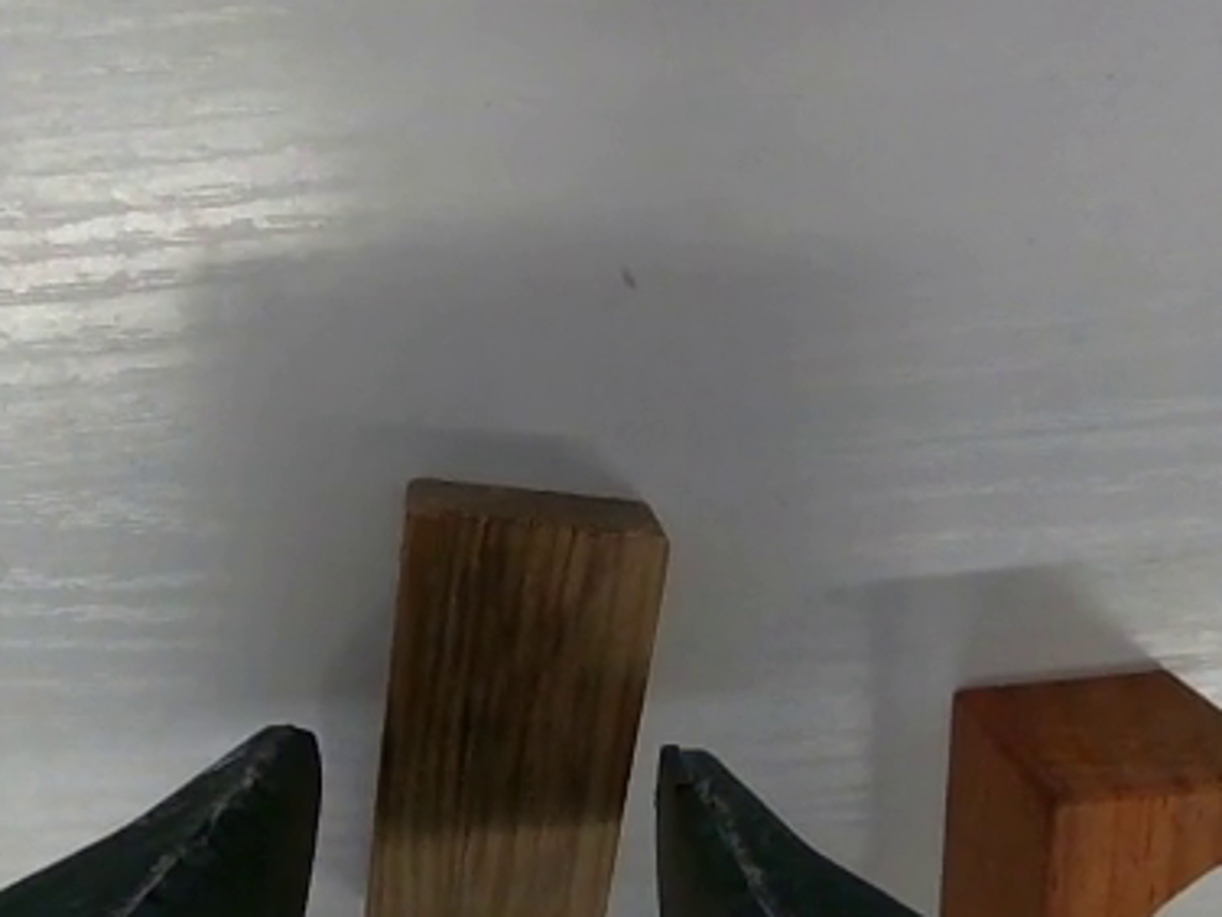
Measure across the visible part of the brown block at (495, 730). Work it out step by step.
Actual span ~ 2.8 cm
Opposite edges: (388, 720), (634, 745)
Span in pixels = sqrt((634 - 388)**2 + (745 - 720)**2) = 247 px
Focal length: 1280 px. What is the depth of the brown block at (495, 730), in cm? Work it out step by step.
Depth = focal length * actual span / span in pixels = 1280 * 2.8 / 247 = 14.5 cm
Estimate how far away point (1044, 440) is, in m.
0.157
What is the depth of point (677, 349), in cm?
15.0
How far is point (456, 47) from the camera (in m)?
0.137
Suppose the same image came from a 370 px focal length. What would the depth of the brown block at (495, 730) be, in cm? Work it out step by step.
Depth = focal length * actual span / span in pixels = 370 * 2.8 / 247 = 4.2 cm
